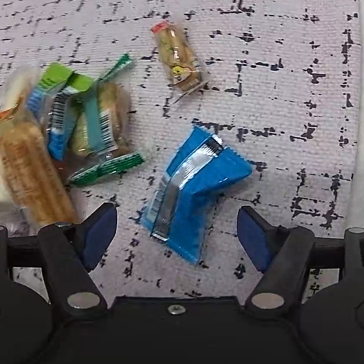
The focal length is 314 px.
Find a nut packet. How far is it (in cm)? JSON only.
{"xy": [177, 55], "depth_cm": 18.1}
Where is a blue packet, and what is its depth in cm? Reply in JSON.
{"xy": [192, 190], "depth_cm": 15.0}
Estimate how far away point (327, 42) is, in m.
0.167
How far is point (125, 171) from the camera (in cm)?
19.4
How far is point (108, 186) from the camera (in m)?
0.196
